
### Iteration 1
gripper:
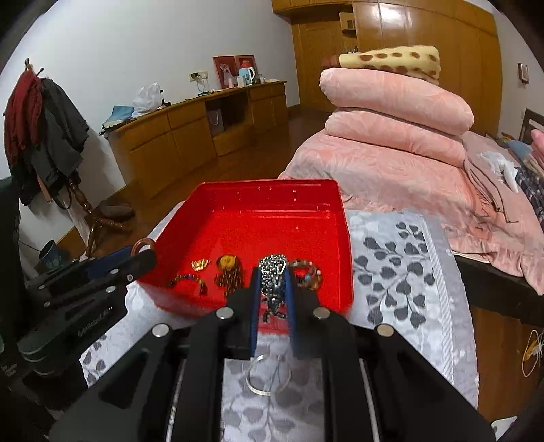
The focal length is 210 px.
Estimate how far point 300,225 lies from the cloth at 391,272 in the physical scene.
About 166 mm.

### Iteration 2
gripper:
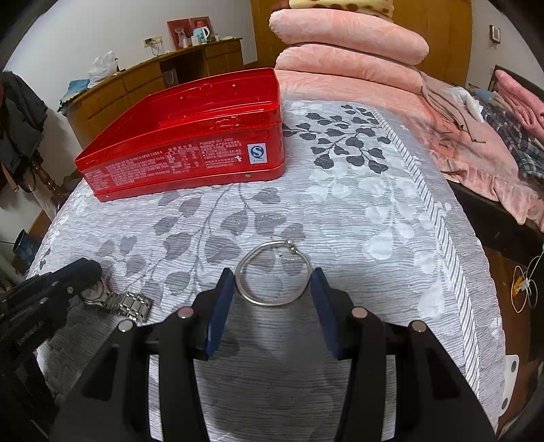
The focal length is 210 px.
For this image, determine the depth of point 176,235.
About 162 mm.
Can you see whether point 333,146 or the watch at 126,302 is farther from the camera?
Point 333,146.
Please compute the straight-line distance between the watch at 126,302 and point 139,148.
About 133 mm.
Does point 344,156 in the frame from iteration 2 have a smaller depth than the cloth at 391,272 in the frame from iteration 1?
Yes.
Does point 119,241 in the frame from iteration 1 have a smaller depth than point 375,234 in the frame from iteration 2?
No.
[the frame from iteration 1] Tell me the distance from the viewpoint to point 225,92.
About 1619 mm.
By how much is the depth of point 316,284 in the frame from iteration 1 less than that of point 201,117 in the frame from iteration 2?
76 mm.
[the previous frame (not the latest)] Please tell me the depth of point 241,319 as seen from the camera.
About 81 mm.
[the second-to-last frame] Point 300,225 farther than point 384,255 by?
About 74 mm.
